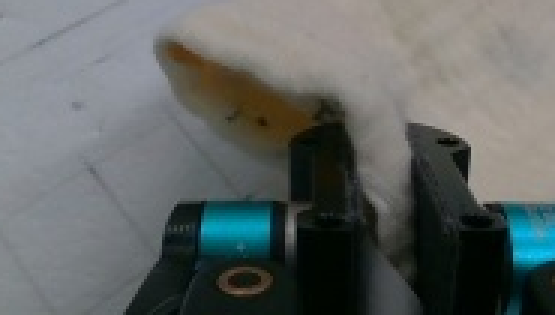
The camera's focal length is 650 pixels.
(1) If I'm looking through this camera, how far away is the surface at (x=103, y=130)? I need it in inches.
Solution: 5 inches
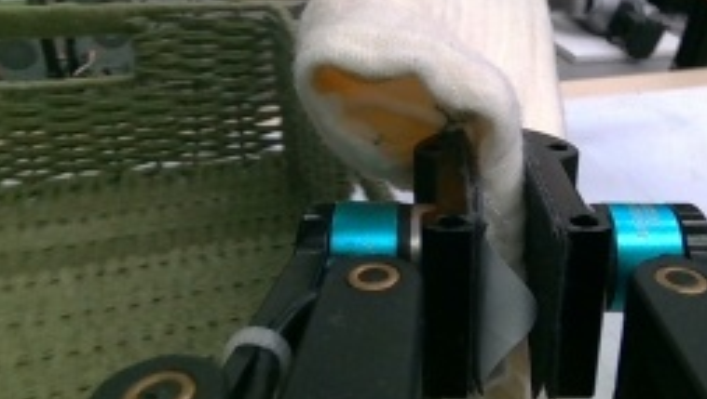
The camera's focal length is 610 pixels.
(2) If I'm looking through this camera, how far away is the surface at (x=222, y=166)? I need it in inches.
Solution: 17 inches
